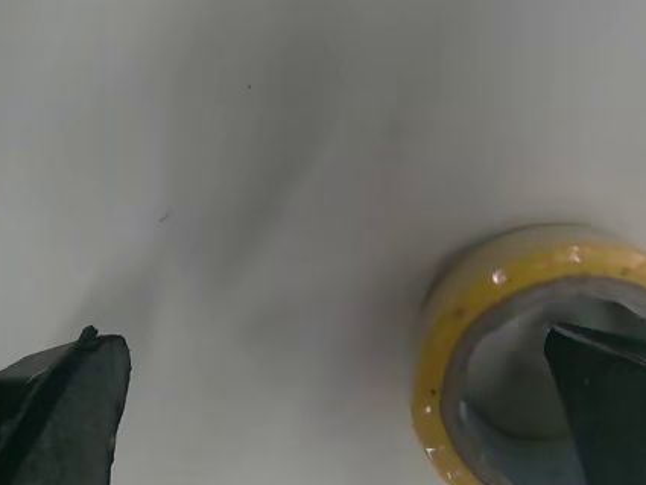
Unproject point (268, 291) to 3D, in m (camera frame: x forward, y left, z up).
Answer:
(0.102, 0.010, -0.009)

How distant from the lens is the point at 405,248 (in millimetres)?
98

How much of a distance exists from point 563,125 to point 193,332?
7.0cm

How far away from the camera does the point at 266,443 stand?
10.5 centimetres

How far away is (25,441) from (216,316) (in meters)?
0.05

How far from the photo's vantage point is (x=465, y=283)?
9.0 cm

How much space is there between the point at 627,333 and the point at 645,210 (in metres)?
0.02

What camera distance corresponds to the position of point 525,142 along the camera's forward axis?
0.09 m

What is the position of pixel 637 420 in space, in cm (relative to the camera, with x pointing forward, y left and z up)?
(7.3, -3.9, -2.2)

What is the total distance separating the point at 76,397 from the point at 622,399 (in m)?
0.07

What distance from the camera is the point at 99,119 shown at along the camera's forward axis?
102 millimetres

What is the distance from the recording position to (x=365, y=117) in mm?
95

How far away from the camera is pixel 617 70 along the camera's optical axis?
3.53 inches

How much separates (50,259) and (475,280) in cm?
7.5

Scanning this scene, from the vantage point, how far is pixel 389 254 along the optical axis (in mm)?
98

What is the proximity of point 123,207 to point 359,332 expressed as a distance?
0.05m

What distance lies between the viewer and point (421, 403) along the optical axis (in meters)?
0.09

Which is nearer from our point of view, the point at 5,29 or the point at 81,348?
the point at 81,348

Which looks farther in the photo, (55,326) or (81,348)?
(55,326)

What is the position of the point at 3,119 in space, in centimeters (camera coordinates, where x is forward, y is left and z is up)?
(10.5, 5.7, 2.2)
